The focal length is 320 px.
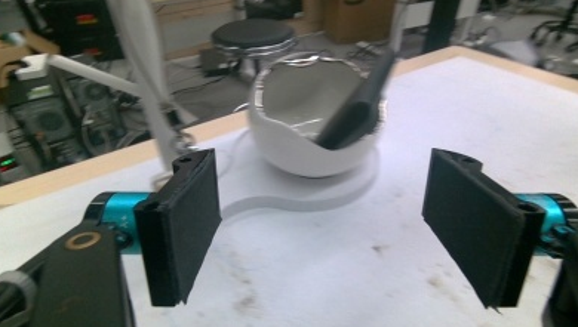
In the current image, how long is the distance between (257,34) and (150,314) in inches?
41.37

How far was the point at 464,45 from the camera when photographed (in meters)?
2.375

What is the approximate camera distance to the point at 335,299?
0.243 metres

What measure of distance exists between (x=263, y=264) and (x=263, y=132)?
0.379ft

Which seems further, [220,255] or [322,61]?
[322,61]

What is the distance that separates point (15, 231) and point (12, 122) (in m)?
1.111

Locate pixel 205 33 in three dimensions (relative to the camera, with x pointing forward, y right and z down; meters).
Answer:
(1.764, -0.457, -0.711)

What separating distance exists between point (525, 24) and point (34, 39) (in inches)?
146.54

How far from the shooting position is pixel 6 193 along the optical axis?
0.362m

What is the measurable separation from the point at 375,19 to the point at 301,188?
2.557 m

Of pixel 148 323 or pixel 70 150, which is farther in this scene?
pixel 70 150

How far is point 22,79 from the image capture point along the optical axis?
3.947ft

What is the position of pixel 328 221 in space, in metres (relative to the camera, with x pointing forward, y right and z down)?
(0.305, 0.037, 0.055)

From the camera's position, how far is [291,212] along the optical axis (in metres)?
0.313

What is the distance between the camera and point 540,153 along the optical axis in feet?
1.268

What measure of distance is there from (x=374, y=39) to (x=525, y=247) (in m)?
2.808

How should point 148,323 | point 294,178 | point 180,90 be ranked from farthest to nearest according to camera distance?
point 180,90 → point 294,178 → point 148,323

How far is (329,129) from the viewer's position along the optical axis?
0.897 feet

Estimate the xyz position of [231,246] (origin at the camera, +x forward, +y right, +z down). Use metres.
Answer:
(0.282, -0.050, 0.073)

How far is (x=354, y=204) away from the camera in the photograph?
32.1cm

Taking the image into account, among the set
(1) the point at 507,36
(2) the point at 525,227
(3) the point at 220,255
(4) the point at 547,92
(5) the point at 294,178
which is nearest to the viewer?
(2) the point at 525,227

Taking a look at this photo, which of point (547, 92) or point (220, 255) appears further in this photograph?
point (547, 92)

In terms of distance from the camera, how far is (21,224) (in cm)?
30.6
